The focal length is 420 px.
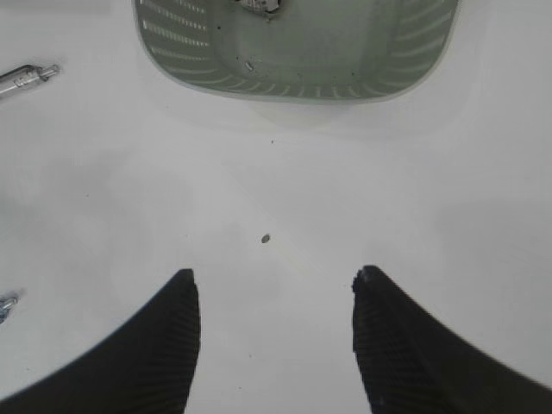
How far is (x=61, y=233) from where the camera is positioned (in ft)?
1.065

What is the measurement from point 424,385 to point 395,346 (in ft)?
0.051

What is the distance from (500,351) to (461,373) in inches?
11.02

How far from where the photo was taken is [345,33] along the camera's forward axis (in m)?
0.282

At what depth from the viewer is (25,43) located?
306 millimetres

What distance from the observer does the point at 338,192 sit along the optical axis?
11.77 inches

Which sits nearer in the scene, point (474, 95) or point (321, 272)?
point (474, 95)

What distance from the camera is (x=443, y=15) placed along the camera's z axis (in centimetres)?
20.3

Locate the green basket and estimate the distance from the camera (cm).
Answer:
(293,52), 28.7 cm

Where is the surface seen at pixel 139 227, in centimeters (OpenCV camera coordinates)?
(-10.3, 2.7, 31.8)

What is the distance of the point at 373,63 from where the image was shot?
28.3 centimetres

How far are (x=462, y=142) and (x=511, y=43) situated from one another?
0.068 metres

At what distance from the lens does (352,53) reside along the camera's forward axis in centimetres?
28.4

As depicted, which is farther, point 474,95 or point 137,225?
point 137,225

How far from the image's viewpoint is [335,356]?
1.037 ft

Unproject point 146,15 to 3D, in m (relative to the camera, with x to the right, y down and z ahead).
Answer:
(-0.065, -0.087, 0.210)

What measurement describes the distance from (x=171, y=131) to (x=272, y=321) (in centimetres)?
15.9

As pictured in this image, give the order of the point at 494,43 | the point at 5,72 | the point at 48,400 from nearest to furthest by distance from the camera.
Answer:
the point at 48,400 < the point at 494,43 < the point at 5,72
